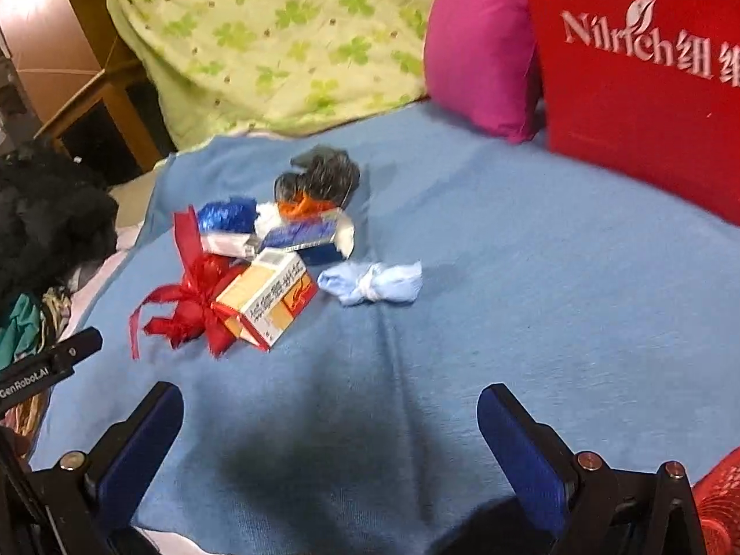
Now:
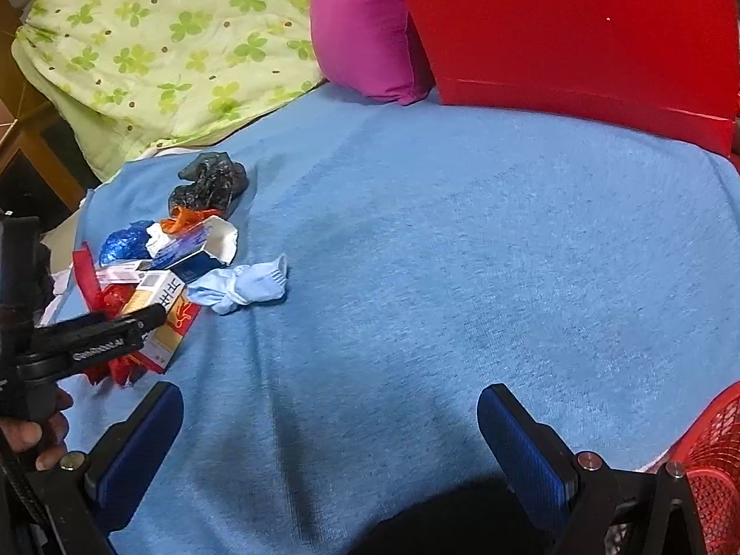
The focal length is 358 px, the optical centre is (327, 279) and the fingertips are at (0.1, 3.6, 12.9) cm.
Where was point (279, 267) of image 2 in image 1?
[418, 273]
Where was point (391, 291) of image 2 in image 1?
[510, 311]
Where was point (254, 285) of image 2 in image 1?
[393, 285]
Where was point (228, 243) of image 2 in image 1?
[344, 237]
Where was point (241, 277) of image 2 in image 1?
[380, 275]
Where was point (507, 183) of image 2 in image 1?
[608, 235]
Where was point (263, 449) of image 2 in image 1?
[389, 436]
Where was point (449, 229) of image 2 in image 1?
[561, 266]
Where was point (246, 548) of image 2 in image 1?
[357, 525]
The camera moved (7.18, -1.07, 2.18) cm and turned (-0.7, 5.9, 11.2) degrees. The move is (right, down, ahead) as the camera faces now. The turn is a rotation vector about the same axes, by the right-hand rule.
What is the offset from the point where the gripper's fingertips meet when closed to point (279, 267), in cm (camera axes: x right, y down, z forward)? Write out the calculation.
Same point in image 1: (418, 273)
Lens distortion: small
Corrected for the turn = (418, 273) rotated by (0.7, -5.9, -11.2) degrees = (377, 255)
Parallax in x = 377 − 279 = 98 px
Pixels from centre = 377 − 327 = 50 px
Depth = (focal length × move right − pixels from centre × move ahead) / parallax = (358 × 7.18 − 50 × 2.18) / 98 = (2570.44 − 109) / 98 = 2461.44 / 98 = 25.1 cm
Right of the camera = (x − centre x) × depth / focal length = (279 − 327) × 25.1 / 358 = -3.4 cm
Down from the camera = (y − centre y) × depth / focal length = (267 − 279) × 25.1 / 358 = -0.8 cm
From the fingertips = (right, down, depth) − fingertips = (-3.4, -0.8, 25.1) − (0.1, 3.6, 12.9) = (-3.5, -4.4, 12.2) cm
Is that point where the fingertips would close? no
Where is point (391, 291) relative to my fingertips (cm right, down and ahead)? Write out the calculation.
Same point in image 1: (510, 311)
Lens distortion: too large to triangulate
Estimated depth ≈ 22.8 cm
Right of the camera = (x − centre x) × depth / focal length = (391 − 327) × 22.8 / 358 = 4.1 cm
Down from the camera = (y − centre y) × depth / focal length = (291 − 279) × 22.8 / 358 = 0.8 cm
From the fingertips = (right, down, depth) − fingertips = (4.1, 0.8, 22.8) − (0.1, 3.6, 12.9) = (4.0, -2.8, 9.9) cm
Is that point where the fingertips would close? no
